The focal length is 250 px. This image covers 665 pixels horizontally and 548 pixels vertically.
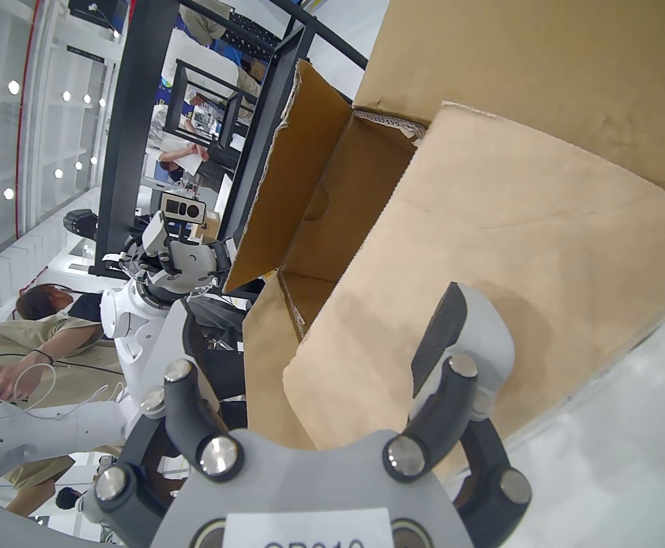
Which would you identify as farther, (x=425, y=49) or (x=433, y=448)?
(x=425, y=49)

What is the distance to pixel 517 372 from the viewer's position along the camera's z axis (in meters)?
0.10

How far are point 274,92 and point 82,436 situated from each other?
928 mm

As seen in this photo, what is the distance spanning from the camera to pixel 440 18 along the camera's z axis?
165 millimetres

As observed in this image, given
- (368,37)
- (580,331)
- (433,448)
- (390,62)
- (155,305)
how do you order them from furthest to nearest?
1. (368,37)
2. (155,305)
3. (390,62)
4. (580,331)
5. (433,448)

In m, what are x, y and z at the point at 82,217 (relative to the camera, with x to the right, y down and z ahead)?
(-1.258, -0.271, 1.232)

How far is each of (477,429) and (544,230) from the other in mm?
85

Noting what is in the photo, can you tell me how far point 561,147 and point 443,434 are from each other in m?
0.12

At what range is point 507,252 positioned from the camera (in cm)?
11.2

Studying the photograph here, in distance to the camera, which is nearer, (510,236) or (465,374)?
(465,374)

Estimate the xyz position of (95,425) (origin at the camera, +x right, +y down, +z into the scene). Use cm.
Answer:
(-45.6, 30.4, 46.6)

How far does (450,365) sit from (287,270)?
0.32 metres

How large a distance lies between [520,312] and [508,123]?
0.293ft

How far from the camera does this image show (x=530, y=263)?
4.13 inches

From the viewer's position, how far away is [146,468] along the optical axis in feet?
0.20

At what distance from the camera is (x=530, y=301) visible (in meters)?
0.10

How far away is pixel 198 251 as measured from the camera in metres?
0.32

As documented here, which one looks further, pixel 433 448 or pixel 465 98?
pixel 465 98

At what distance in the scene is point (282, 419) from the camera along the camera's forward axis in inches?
9.88

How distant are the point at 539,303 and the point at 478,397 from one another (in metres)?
0.06

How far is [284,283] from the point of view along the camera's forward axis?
1.149 feet

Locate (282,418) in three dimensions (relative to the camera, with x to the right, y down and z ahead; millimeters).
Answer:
(-44, 147, 250)

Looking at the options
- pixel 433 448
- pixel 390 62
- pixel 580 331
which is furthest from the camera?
pixel 390 62
